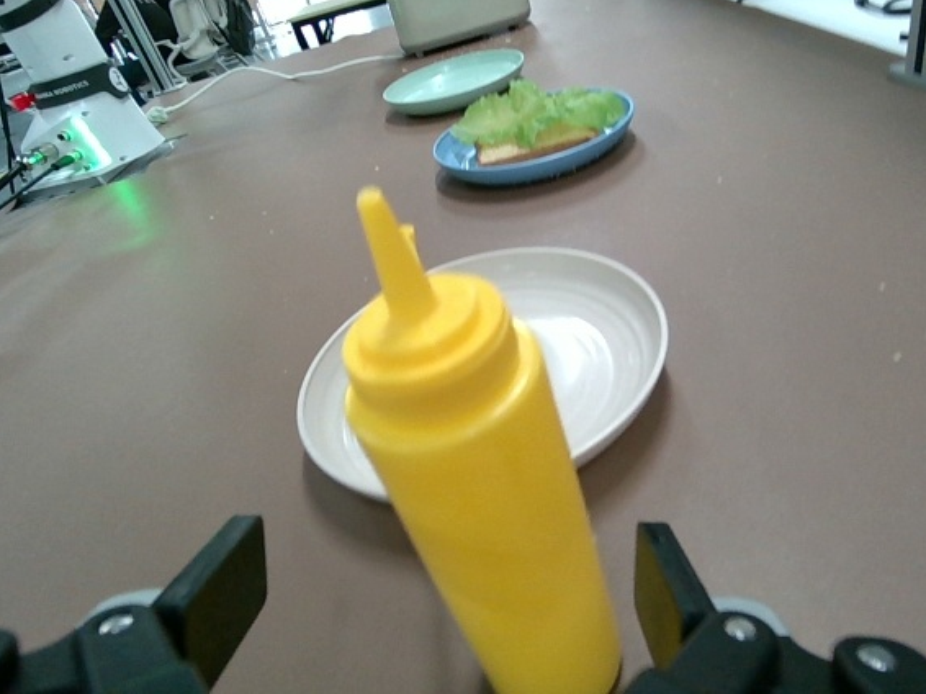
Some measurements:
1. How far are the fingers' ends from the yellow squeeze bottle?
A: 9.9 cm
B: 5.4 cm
B
